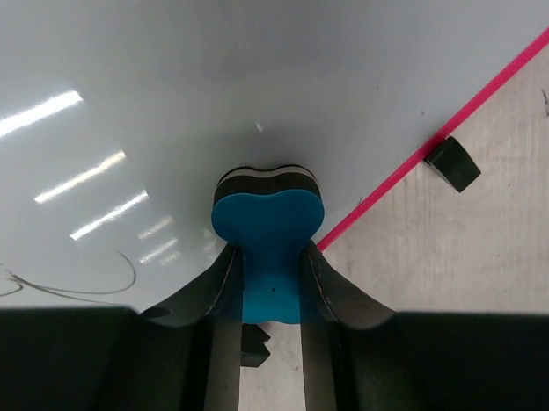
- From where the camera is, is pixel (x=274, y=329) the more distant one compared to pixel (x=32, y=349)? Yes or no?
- Yes
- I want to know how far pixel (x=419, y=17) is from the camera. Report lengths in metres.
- 0.11 metres
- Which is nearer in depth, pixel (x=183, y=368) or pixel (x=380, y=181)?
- Pixel (x=183, y=368)
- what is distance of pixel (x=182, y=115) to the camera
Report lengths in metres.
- 0.11 metres
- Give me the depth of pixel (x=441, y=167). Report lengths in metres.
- 0.14 metres
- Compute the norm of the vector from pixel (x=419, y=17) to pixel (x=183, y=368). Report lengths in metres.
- 0.12 metres
